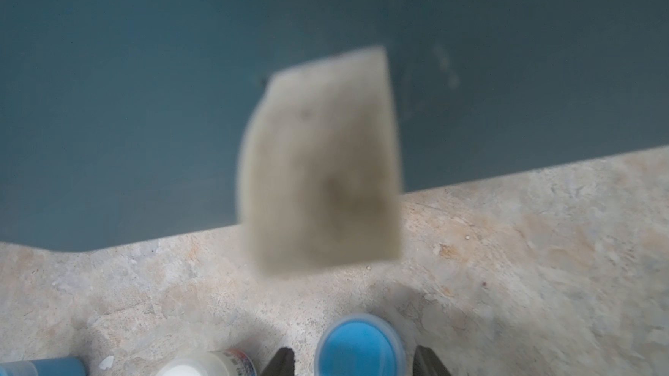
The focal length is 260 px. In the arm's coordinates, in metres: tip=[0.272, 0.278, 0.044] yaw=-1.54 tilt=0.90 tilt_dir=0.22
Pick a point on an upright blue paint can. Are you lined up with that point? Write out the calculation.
Upright blue paint can: pixel (359, 370)
Where the gripper would land if lowered straight down: (357, 354)
Gap right in the picture ≈ 0.002 m
Gap up in the picture ≈ -0.004 m
Picture right, in the arm's axes = (cos(yaw), sin(yaw)) = (cos(-1.54), sin(-1.54)) = (0.031, -1.000)
Picture up, in the arm's axes = (-sin(yaw), cos(yaw)) = (1.000, 0.031)
Move = gap right × picture right + gap up × picture up = 0.002 × (0.031, -1.000) + (-0.004) × (1.000, 0.031) = (-0.004, -0.002) m
Goal = tip + move = (0.272, 0.278) + (-0.004, -0.002) = (0.268, 0.276) m
Distance to move = √((-0.004)² + (-0.002)²) = 0.004 m
Lined up (within 0.02 m)? 0.004 < 0.02, so yes
